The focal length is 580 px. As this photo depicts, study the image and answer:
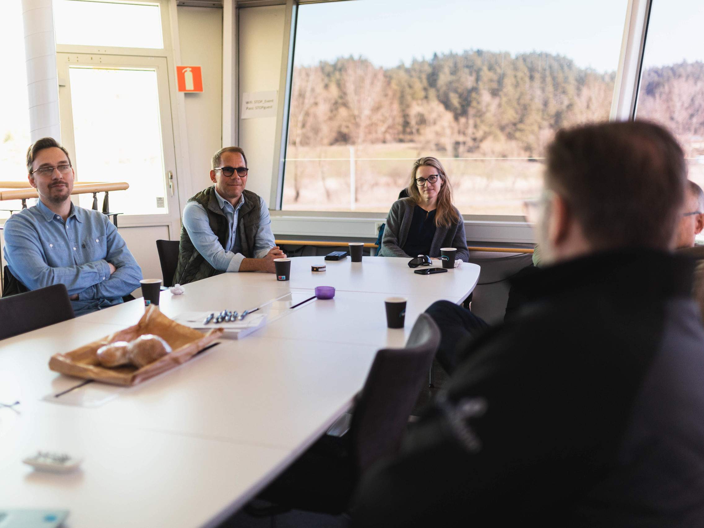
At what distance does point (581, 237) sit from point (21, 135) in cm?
527

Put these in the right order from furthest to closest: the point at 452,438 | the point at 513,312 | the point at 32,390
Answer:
the point at 513,312 → the point at 32,390 → the point at 452,438

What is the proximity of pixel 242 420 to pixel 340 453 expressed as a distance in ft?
1.56

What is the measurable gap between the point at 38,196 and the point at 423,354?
2.70m

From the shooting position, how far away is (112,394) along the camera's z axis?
137cm

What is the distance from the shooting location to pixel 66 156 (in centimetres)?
283

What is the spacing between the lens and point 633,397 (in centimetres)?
70

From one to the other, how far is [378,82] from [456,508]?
4827 mm

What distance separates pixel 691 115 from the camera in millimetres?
4119

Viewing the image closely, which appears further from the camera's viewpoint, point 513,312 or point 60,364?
point 513,312

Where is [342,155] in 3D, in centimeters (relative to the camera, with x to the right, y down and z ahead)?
(-9, -101, 539)

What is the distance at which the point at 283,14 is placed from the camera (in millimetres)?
5189

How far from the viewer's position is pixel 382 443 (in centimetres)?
136

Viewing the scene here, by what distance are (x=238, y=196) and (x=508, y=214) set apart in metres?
2.50

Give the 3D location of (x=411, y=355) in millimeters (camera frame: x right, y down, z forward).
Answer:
(130, 199, 1265)

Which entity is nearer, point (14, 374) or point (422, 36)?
point (14, 374)

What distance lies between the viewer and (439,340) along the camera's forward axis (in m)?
1.40

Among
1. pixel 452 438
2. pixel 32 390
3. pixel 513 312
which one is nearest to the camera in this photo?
pixel 452 438

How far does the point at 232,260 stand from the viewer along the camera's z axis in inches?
125

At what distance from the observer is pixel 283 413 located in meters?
1.26

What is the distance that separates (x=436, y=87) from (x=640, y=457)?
4.65 m

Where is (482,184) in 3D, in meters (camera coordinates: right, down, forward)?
(1.13, -0.69, 5.00)
